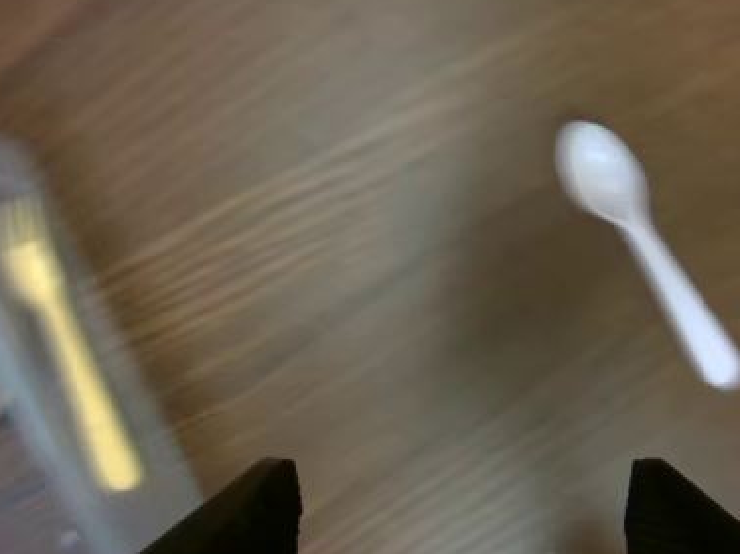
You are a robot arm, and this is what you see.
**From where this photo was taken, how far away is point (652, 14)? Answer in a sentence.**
From the lens, point (652, 14) is about 11.7 inches away.

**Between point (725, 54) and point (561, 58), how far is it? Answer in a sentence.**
distance from point (561, 58) to point (725, 54) is roughly 3.2 inches

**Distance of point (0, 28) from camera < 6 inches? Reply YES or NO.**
NO

